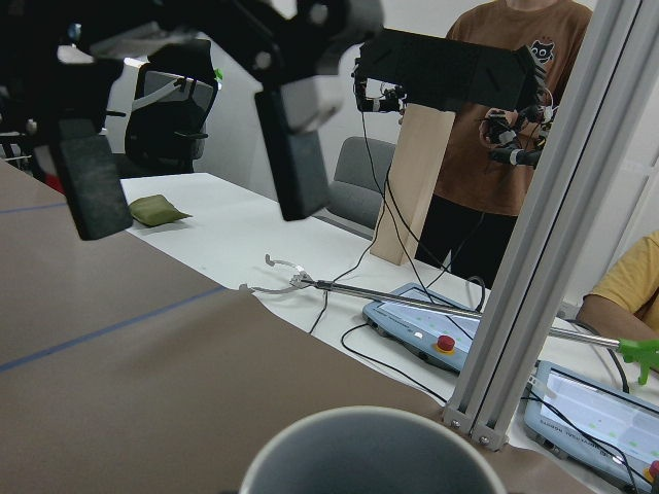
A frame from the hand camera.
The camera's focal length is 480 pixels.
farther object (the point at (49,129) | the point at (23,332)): The point at (23,332).
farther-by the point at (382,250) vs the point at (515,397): 77 cm.
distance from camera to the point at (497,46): 146 cm.
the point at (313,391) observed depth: 54 cm.
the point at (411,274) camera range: 119 cm.
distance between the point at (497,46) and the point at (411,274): 80 cm.
